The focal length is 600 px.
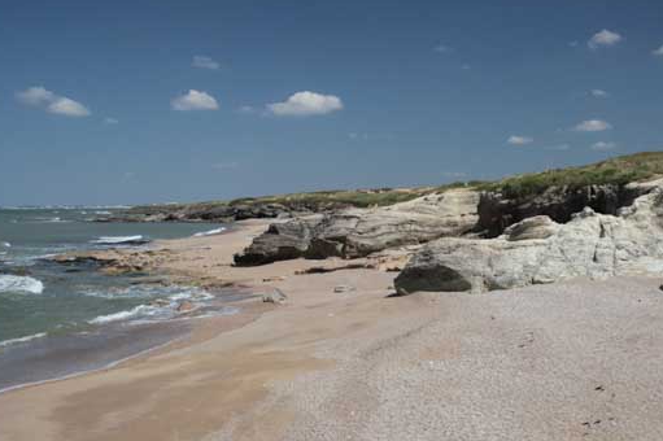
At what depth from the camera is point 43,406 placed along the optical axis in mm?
14055

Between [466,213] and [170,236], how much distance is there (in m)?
43.0

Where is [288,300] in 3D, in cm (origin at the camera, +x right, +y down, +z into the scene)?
(-174, 351, 2629)

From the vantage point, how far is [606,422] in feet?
30.2

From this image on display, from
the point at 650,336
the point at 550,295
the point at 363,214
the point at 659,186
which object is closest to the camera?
the point at 650,336

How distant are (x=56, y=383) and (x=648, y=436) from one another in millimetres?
13899

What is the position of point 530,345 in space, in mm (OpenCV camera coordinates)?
(4752, 2999, 13780)

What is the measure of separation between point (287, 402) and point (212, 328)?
9.75m

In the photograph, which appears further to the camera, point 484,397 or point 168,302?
point 168,302

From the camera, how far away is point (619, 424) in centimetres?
903

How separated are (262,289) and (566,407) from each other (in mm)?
21251

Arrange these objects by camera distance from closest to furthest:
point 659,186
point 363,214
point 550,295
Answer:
point 550,295
point 659,186
point 363,214

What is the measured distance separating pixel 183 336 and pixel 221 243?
36.6 meters

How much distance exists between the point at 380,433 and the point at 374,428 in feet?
0.93

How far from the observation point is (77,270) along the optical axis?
39.9 meters

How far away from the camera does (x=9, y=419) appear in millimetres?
13338

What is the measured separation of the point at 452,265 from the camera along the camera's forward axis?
21213 millimetres

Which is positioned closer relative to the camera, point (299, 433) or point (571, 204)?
point (299, 433)

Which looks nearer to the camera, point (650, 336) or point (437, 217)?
point (650, 336)

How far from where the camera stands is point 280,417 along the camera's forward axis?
11.7m

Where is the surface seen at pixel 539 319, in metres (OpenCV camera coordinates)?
(5.72, 2.74, 15.88)

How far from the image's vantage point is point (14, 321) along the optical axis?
958 inches

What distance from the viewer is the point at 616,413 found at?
31.1ft
